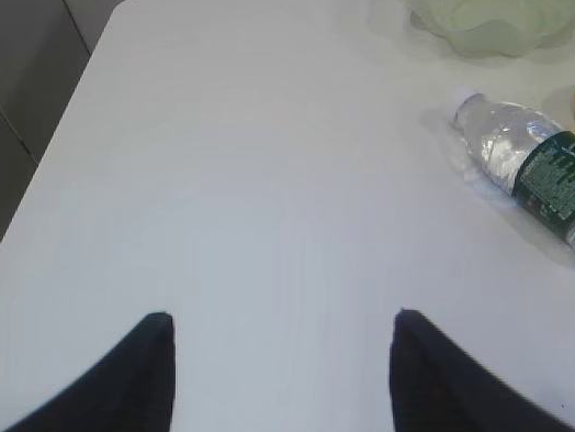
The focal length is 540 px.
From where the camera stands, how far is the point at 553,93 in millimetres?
495

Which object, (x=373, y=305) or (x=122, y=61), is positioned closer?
(x=373, y=305)

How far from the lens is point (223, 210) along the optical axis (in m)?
0.450

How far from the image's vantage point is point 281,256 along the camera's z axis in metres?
0.416

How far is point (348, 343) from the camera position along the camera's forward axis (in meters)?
0.368

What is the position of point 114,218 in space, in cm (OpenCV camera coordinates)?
(-14.7, 0.2, 45.6)

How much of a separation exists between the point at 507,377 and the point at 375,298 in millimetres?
95

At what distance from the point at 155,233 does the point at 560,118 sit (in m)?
0.359

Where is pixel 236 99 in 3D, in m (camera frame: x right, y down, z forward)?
(-0.051, -0.117, 0.537)

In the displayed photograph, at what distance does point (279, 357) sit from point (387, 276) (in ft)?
0.325

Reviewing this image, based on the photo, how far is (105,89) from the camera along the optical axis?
22.40 inches

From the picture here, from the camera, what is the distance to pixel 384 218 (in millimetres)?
429

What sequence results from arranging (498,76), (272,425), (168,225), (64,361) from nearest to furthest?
(272,425) < (64,361) < (168,225) < (498,76)

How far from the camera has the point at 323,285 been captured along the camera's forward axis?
0.398m

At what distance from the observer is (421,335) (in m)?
0.105

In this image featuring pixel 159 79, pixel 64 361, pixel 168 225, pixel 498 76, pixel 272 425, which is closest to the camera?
pixel 272 425

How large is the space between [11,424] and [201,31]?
44.7 cm

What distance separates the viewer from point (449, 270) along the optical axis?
0.395 metres

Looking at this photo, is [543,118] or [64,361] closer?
[64,361]

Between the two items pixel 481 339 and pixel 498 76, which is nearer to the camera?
pixel 481 339

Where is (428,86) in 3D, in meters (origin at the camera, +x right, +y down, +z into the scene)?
(0.134, -0.124, 0.519)

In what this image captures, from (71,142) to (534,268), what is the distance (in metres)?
0.420

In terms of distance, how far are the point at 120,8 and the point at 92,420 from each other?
2.251 feet
